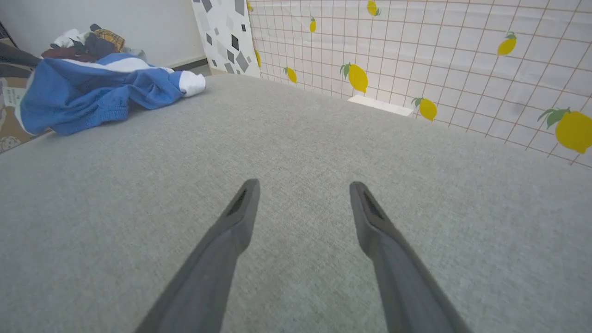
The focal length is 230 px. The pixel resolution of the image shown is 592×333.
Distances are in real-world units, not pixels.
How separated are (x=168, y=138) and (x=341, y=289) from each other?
23.6 centimetres

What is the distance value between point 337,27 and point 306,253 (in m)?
0.848

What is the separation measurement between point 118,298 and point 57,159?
233mm

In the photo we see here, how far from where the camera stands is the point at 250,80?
0.416 meters

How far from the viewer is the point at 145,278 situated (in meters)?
0.129

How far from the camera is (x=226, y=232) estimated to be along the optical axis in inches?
3.22

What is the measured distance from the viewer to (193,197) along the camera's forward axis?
0.176m

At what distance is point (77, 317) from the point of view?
115mm

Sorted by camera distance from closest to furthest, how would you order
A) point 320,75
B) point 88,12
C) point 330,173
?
1. point 330,173
2. point 320,75
3. point 88,12

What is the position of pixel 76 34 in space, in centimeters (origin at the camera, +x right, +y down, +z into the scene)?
(-102.0, -60.8, 100.7)

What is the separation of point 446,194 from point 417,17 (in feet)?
2.142

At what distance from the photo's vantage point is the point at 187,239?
14.6cm

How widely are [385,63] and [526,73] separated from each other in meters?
0.352

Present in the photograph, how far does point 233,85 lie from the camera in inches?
15.64

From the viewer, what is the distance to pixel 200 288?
0.208 feet

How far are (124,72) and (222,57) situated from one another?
1187 mm

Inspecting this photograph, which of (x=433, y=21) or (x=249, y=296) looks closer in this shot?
(x=249, y=296)

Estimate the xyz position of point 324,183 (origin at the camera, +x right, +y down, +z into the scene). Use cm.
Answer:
(2.2, 1.5, 17.7)

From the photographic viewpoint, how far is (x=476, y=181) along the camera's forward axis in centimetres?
17.2

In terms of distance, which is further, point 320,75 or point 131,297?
point 320,75

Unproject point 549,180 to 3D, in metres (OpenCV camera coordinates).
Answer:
(0.200, 0.012, 0.172)

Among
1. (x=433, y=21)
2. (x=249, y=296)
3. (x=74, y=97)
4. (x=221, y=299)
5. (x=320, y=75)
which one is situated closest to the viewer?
(x=221, y=299)
